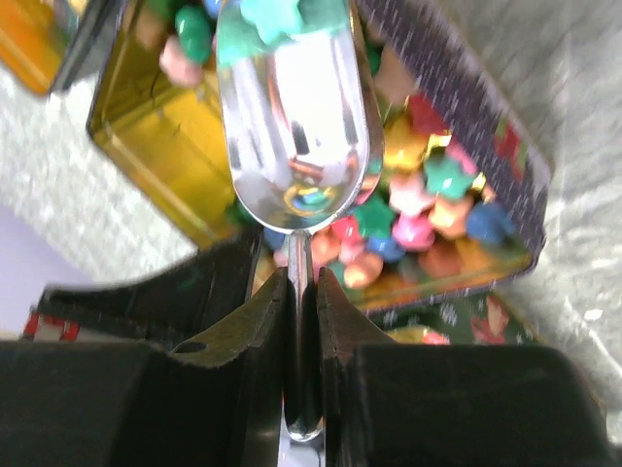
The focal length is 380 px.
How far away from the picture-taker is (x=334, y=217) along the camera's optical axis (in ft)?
0.422

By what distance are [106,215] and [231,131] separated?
0.326m

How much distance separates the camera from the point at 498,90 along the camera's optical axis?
0.146 meters

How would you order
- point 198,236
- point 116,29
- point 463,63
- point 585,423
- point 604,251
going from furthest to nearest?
point 198,236, point 604,251, point 116,29, point 463,63, point 585,423

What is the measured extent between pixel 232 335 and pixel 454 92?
0.089m

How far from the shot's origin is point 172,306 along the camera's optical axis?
0.207m

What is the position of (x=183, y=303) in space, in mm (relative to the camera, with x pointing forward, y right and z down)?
(211, -75, 40)

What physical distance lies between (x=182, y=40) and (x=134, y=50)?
0.072ft

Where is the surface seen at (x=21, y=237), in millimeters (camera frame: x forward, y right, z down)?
(557, -437, 10)

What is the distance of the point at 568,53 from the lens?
13.6 centimetres

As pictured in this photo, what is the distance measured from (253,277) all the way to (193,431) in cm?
19.7

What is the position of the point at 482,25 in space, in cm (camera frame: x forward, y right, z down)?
(14.1, 6.1, -7.7)

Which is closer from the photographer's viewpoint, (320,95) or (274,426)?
(274,426)

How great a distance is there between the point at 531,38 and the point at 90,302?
0.220m

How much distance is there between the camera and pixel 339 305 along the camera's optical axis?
105 millimetres

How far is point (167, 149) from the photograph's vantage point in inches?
8.94

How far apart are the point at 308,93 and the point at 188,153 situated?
13.5 centimetres

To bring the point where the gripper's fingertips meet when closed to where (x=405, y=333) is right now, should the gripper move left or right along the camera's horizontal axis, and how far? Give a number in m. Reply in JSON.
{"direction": "right", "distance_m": 0.050}

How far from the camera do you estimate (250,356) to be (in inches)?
2.71

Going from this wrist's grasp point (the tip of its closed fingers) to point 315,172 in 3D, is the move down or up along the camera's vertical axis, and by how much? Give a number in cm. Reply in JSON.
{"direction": "up", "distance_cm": 3.8}

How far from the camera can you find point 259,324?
3.60 inches

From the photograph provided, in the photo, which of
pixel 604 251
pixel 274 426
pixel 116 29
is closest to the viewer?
pixel 274 426

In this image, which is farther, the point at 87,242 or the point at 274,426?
the point at 87,242

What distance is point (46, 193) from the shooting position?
1.410 ft

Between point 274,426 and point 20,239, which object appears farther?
point 20,239

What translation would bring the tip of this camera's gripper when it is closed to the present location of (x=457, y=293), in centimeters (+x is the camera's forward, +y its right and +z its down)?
(2.7, 7.0, 1.0)

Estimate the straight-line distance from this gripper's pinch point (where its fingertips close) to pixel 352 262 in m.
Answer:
0.073
